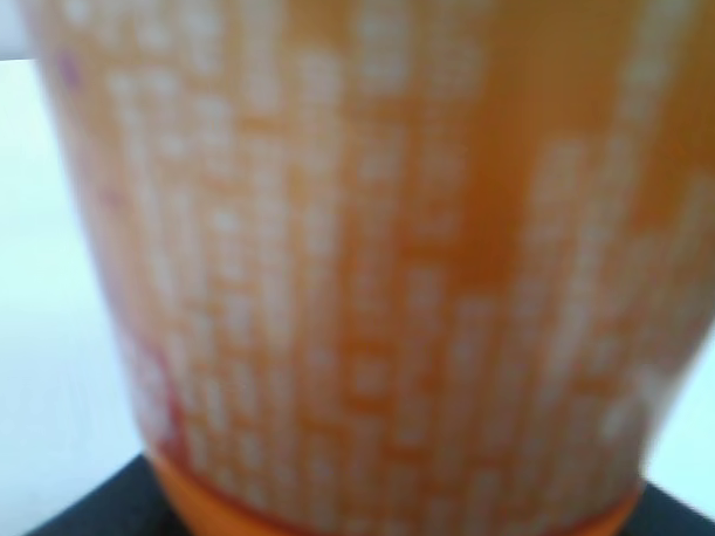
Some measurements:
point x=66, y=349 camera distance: 20.9 cm
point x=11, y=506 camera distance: 16.4 cm
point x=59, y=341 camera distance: 21.3 cm
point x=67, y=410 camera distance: 18.8 cm
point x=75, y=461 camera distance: 17.4 cm
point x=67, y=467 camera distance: 17.2 cm
